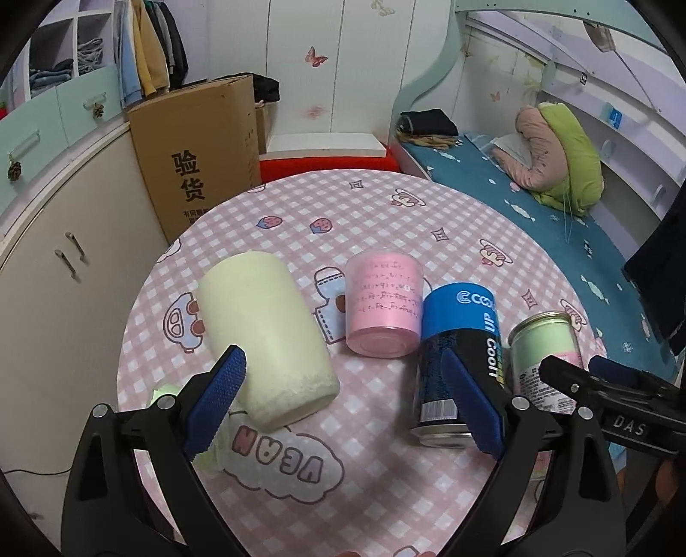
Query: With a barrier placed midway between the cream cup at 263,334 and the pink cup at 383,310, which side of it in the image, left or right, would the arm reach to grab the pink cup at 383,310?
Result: right
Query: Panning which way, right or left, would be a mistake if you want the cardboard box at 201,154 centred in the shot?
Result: right
